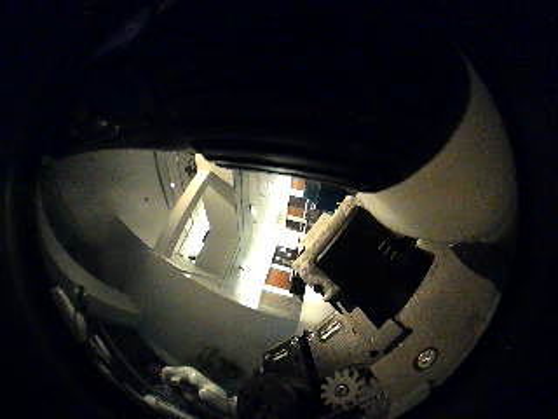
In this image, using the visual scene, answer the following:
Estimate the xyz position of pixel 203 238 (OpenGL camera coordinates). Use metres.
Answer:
(-2.608, -1.081, -4.096)

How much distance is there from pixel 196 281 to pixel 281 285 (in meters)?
3.58

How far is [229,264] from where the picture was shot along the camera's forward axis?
3.33m

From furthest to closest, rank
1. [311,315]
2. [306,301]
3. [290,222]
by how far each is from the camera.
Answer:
[290,222] > [306,301] > [311,315]

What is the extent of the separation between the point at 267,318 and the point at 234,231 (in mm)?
2623

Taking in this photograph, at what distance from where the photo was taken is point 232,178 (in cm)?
347.6

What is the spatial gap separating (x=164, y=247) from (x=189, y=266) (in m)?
0.92

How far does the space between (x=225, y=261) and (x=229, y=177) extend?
2.36 meters

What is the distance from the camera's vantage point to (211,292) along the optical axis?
178.1cm

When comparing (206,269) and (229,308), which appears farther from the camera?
(206,269)

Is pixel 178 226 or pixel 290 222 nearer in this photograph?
pixel 178 226

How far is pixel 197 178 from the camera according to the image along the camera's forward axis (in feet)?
10.62

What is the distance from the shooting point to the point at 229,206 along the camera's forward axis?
3.71 m

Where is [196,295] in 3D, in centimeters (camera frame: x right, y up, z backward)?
(-139.2, -149.9, -171.0)

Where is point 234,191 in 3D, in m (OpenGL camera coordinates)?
(-1.254, 0.449, -3.612)

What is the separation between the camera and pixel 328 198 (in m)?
1.76

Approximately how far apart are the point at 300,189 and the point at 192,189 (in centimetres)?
426.7

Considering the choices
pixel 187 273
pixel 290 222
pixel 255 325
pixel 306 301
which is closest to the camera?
pixel 306 301

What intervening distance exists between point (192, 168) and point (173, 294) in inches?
151.41

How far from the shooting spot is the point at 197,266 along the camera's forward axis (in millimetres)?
3215

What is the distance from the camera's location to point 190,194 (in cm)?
292.2

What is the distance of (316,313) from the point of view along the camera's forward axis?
2.071ft

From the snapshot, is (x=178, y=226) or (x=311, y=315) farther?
(x=178, y=226)
